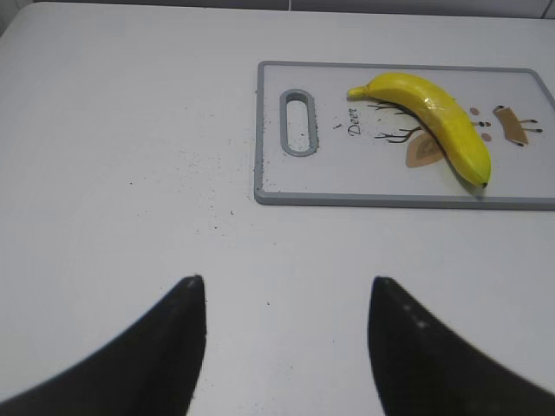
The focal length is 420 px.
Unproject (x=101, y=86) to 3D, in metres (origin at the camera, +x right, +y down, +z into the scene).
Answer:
(-0.222, -0.137, 0.533)

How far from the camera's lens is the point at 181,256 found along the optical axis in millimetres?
383

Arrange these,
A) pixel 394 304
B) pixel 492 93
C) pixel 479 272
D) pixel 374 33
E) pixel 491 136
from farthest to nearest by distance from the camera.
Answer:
pixel 374 33 → pixel 492 93 → pixel 491 136 → pixel 479 272 → pixel 394 304

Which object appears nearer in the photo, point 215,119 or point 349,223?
point 349,223

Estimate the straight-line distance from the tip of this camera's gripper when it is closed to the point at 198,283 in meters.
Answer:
0.03

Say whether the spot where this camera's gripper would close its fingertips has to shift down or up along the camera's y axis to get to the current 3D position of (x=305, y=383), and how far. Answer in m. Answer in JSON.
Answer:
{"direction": "down", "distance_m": 0.107}

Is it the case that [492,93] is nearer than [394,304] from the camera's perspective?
No

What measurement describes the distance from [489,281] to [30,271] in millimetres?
398

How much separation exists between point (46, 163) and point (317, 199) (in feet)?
0.94

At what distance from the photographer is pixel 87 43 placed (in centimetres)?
59.1

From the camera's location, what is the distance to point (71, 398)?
0.06 meters

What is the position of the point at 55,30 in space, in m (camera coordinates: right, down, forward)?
(-0.319, -0.235, 0.611)

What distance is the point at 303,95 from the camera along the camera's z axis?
52.0 centimetres

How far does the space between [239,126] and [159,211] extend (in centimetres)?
14.1

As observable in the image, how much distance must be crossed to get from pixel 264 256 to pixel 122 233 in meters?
0.14

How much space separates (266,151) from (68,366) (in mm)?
268

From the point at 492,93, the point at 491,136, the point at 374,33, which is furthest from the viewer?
the point at 374,33

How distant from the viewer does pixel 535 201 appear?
424 millimetres

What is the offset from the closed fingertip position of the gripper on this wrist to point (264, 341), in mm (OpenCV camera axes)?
(-14, 83, 216)

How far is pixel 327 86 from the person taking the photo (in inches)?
20.98

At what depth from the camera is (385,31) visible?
61.7 centimetres

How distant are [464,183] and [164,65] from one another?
39.6 centimetres

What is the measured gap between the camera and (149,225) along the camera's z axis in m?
0.40

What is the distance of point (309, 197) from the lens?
42.1 centimetres

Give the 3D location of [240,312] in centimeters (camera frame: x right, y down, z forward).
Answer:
(-3.2, 9.6, 35.1)

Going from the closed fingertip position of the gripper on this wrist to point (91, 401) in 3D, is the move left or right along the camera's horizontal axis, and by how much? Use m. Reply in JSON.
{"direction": "left", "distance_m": 0.030}
